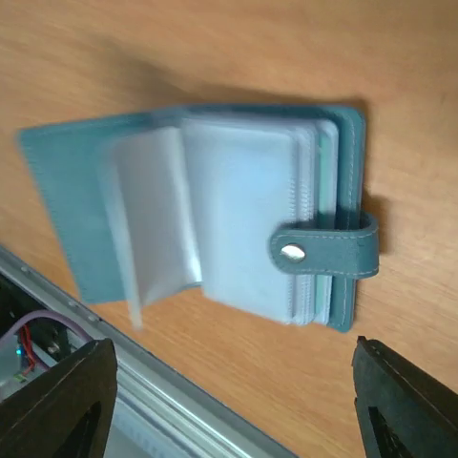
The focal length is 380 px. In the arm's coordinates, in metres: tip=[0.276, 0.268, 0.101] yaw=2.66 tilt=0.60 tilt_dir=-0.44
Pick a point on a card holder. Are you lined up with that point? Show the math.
Card holder: at (153, 214)
Spot straight below the gripper: (329, 252)
Error right in the image ≈ -0.078 m
Error up in the image ≈ 0.000 m
Image right, in the arm's axes = (cos(yaw), sin(yaw)) = (cos(2.66), sin(2.66)) = (-0.886, 0.463)
Image up, in the arm's axes = (-sin(yaw), cos(yaw)) = (-0.463, -0.886)
Move = error right × image right + error up × image up = -0.078 × (-0.886, 0.463) + 0.000 × (-0.463, -0.886) = (0.069, -0.036) m
Goal = tip + move = (0.276, 0.268) + (0.069, -0.036) = (0.345, 0.232) m
Distance to move = √(0.069² + (-0.036)²) = 0.078 m
Lined up (within 0.02 m)? 0.078 ≥ 0.02, so no
